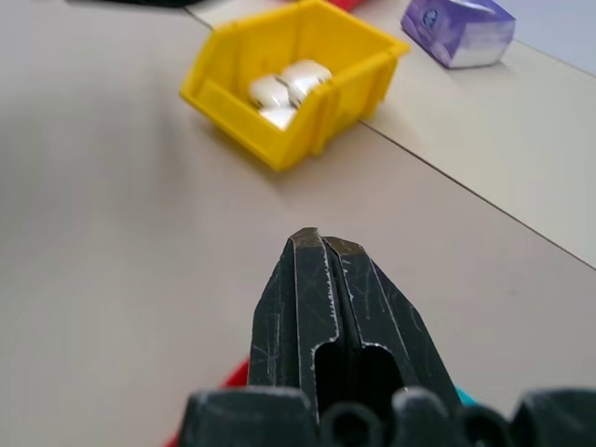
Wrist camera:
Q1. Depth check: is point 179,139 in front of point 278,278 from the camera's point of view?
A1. no

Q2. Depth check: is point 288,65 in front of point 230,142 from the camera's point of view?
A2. no

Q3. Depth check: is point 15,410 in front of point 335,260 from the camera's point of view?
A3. no

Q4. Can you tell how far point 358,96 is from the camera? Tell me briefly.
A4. It's roughly 30.9 cm from the lens.

